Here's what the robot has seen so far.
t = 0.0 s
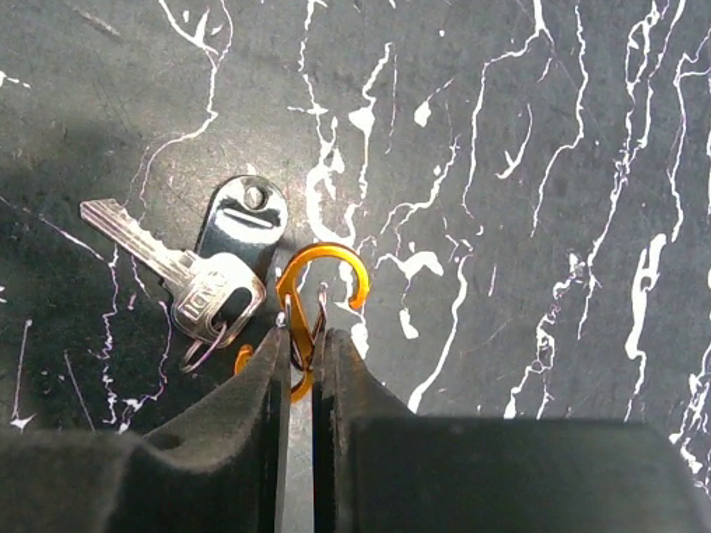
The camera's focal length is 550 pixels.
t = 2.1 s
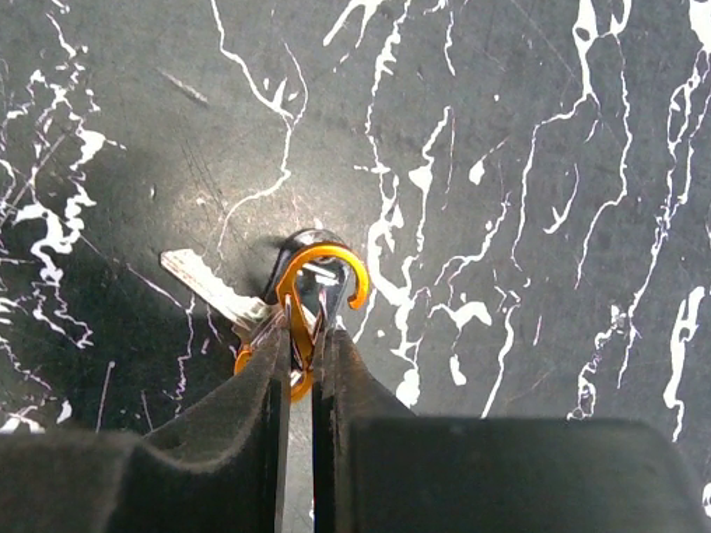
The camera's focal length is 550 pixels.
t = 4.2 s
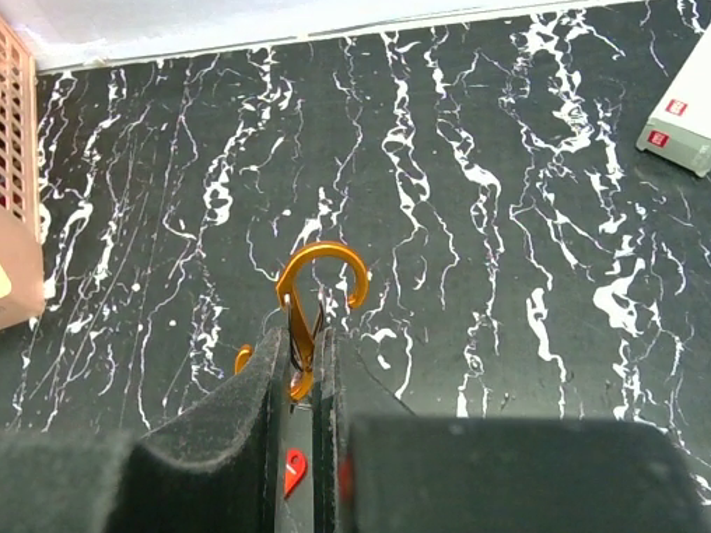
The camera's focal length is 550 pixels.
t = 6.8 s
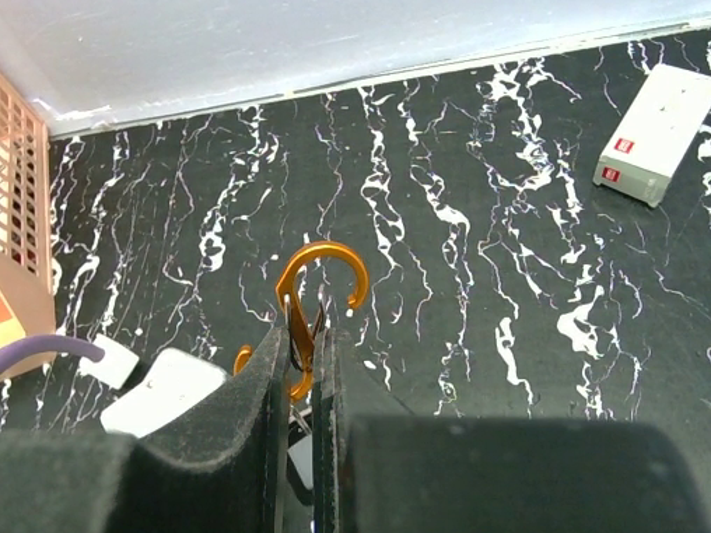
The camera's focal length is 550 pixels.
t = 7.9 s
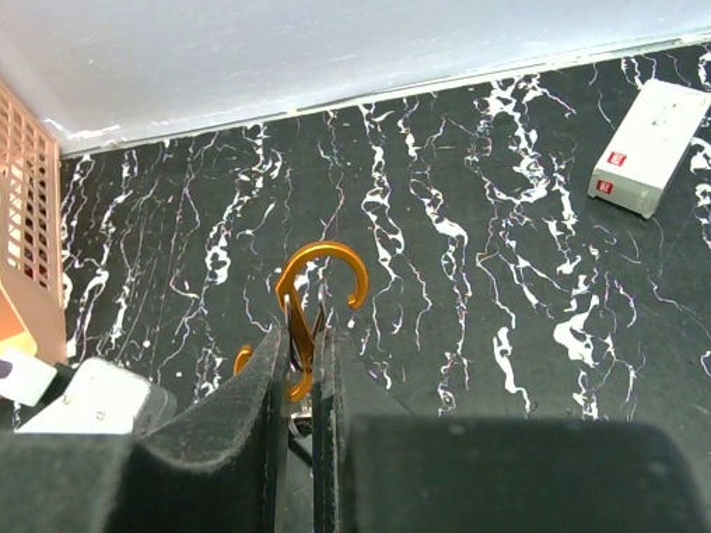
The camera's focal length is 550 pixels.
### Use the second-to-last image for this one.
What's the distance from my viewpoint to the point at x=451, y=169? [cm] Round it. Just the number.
50

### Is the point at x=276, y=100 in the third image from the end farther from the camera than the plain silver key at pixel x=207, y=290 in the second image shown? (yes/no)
yes

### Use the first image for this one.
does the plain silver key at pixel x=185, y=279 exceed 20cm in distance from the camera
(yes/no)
no

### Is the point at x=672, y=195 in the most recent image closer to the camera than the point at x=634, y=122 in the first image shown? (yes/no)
no

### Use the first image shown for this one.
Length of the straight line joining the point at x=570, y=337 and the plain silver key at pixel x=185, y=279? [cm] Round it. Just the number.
15

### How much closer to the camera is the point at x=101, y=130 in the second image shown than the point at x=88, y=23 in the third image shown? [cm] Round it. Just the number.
41

